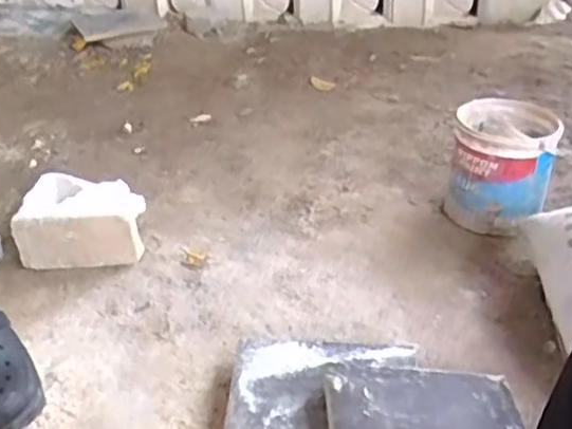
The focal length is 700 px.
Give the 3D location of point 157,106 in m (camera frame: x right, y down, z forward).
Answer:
(-0.309, -0.259, 1.681)

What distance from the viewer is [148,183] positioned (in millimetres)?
1365

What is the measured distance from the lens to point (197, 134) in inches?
60.13

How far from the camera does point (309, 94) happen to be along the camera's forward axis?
1.71 m

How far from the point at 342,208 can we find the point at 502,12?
1321 mm

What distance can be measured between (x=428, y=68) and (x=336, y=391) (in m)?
1.14

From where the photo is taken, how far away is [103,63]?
1830 millimetres

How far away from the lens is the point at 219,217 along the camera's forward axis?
1266mm

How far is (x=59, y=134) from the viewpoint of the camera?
1.54 m

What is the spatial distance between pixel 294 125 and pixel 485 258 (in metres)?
0.63

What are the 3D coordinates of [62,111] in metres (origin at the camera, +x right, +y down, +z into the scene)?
(-0.517, -0.239, 1.632)

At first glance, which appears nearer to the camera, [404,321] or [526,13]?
[404,321]

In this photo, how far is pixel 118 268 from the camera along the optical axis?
44.57 inches

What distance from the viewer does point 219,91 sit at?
1834 millimetres

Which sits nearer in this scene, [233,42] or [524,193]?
[524,193]

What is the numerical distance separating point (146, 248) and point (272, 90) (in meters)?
0.68

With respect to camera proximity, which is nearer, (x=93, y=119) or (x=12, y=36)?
(x=93, y=119)

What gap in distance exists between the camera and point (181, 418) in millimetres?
901

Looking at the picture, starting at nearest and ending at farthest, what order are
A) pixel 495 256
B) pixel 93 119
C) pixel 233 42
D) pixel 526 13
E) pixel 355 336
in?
pixel 355 336 → pixel 495 256 → pixel 93 119 → pixel 233 42 → pixel 526 13

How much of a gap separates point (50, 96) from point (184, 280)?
0.81 meters

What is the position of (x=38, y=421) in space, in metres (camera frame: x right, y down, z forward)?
(-0.310, 0.259, 0.883)

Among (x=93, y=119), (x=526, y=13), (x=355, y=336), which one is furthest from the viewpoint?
(x=526, y=13)

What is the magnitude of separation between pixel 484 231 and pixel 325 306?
1.252 feet
